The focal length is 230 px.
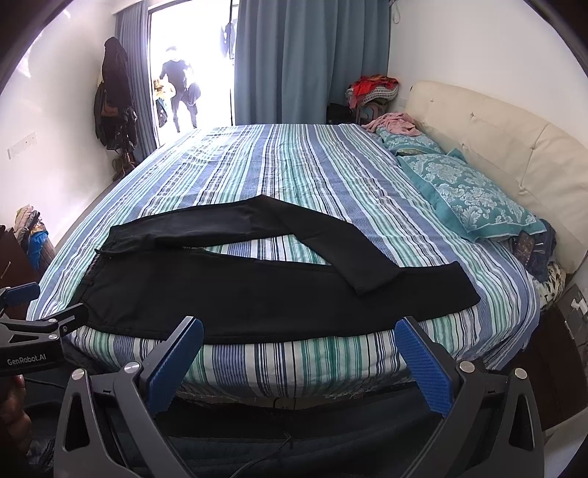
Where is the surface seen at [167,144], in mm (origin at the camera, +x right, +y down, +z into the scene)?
(-884, -742, 1234)

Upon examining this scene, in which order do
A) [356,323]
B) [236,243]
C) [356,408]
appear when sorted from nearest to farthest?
[356,408] < [356,323] < [236,243]

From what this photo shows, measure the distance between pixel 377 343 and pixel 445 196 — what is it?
0.575 m

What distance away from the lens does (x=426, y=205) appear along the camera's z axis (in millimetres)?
687

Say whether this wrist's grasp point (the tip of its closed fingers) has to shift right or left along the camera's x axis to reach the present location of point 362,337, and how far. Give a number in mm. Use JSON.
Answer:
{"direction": "right", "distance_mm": 103}

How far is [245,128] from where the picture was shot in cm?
143.8

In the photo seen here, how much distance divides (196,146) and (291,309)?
47.34 inches

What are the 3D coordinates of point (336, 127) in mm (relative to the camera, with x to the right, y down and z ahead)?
(291, -942, 1504)

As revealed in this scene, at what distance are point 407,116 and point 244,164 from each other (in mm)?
1160

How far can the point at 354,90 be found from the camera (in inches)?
69.49

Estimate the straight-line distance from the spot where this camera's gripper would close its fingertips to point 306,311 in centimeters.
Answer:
24.1

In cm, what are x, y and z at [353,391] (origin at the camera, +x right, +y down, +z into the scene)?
(10.6, 25.9, 35.9)

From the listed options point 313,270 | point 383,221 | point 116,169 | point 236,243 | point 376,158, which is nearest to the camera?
point 313,270

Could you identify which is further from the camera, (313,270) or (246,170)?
(246,170)

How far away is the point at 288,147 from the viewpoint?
109.9 cm

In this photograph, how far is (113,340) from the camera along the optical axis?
0.277m

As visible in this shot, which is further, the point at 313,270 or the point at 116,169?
the point at 116,169

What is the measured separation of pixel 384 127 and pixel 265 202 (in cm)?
124.5

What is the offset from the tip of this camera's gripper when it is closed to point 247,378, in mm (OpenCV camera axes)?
(-75, 149, 164)

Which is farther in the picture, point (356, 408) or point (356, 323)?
point (356, 323)

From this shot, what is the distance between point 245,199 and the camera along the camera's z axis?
66.2 cm

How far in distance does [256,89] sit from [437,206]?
86.67 inches

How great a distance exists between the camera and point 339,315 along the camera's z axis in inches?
14.10

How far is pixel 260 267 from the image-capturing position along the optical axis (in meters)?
0.429

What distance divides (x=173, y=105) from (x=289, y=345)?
3.524 m

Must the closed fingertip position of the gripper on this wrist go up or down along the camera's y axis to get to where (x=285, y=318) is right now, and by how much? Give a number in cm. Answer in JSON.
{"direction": "down", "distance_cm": 6.8}

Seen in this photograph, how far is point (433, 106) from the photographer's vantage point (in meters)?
1.019
